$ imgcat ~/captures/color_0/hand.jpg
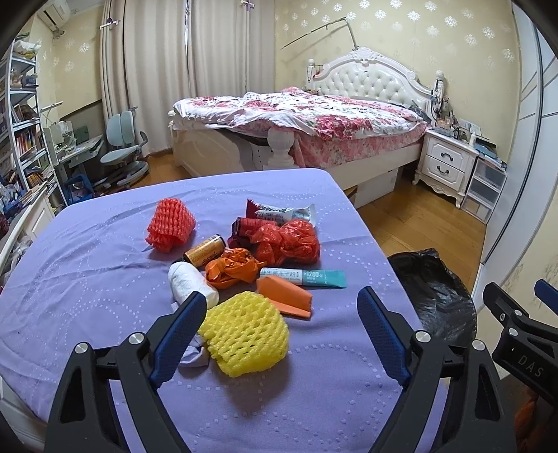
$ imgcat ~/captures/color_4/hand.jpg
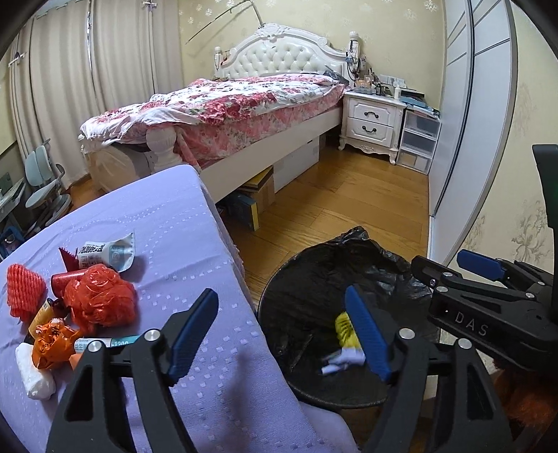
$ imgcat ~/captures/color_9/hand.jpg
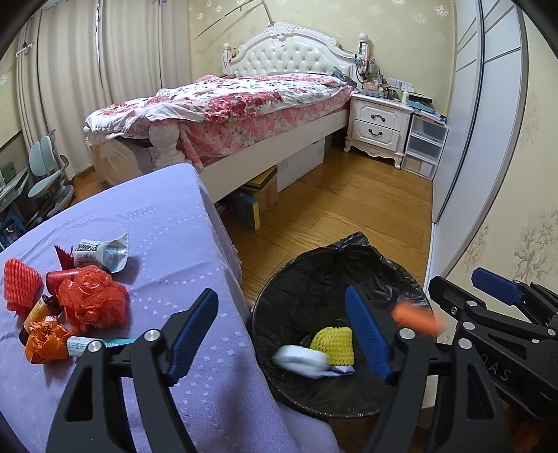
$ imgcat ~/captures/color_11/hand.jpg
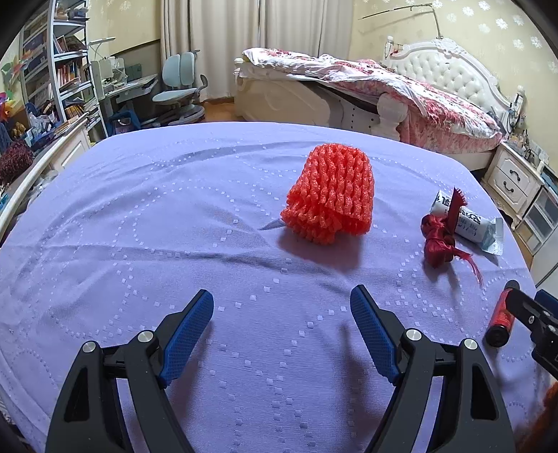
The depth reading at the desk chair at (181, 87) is 1.80 m.
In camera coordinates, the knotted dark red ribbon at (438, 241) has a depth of 0.14 m.
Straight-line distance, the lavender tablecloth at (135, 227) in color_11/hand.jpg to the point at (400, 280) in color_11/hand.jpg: 0.22 m.
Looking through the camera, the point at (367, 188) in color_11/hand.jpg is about 0.14 m away.
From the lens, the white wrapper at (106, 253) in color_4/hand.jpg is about 0.16 m away.
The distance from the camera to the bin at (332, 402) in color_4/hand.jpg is 0.18 m.
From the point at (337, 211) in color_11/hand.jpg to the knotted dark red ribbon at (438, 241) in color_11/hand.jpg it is 0.09 m.
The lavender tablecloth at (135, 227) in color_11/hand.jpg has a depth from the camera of 0.17 m.
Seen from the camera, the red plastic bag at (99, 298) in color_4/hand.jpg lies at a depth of 0.11 m.
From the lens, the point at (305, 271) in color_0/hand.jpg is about 0.23 m away.
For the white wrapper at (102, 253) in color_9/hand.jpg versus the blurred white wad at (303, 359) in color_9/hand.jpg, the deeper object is the blurred white wad.
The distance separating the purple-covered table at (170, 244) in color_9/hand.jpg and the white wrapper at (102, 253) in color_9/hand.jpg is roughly 0.07 m.
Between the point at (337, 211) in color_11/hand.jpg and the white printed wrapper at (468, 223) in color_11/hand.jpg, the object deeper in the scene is the white printed wrapper at (468, 223) in color_11/hand.jpg.
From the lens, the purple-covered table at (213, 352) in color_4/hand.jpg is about 0.12 m away.
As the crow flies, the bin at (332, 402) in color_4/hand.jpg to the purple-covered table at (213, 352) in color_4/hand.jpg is 0.16 m.
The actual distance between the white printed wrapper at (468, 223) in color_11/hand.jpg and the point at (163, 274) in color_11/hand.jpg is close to 0.27 m.
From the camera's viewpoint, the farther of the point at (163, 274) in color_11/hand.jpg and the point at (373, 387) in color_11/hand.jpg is the point at (163, 274) in color_11/hand.jpg.
